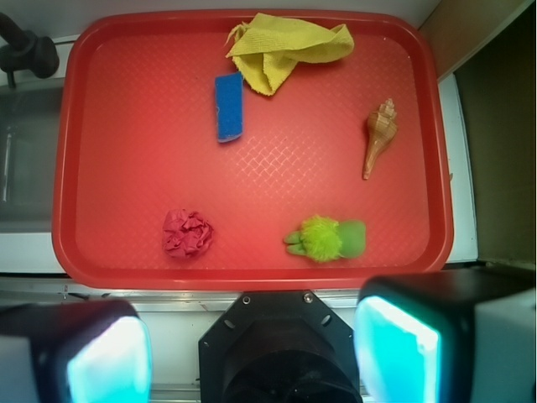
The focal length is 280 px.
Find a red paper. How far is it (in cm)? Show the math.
Position in the image: (186, 234)
Endpoints: (163, 233), (213, 235)
Size in pixels = √((213 − 163)² + (235 − 233)²) = 50 px
Real size ≈ 4.6 cm
Distance = focal length × real size / size in pixels = 280 × 4.6 / 50 = 25.8 cm
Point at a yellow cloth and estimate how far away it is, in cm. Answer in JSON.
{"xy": [281, 49], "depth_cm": 27.4}
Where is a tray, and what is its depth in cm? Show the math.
Position in the image: (71, 168)
Endpoints: (58, 151), (445, 151)
Size in pixels = 445 − 58 = 387 px
Real size ≈ 40.8 cm
Distance = focal length × real size / size in pixels = 280 × 40.8 / 387 = 29.5 cm
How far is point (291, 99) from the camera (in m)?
0.303
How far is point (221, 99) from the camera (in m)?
0.280
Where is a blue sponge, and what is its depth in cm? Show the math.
Position in the image: (228, 106)
Endpoints: (229, 75), (229, 141)
Size in pixels = 141 − 75 = 66 px
Real size ≈ 7.1 cm
Distance = focal length × real size / size in pixels = 280 × 7.1 / 66 = 30.1 cm
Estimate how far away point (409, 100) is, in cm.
30.9
